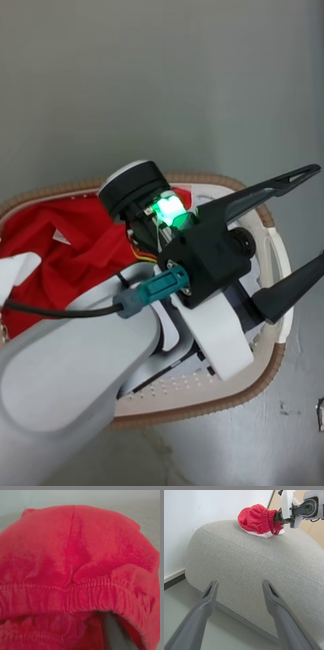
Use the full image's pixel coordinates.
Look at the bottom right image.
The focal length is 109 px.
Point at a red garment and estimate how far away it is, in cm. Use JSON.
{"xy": [256, 520], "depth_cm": 33.0}
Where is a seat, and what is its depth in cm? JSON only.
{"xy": [273, 568], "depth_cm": 29.1}
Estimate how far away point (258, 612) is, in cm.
33.5
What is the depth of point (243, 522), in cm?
34.9
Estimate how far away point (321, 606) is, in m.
0.264
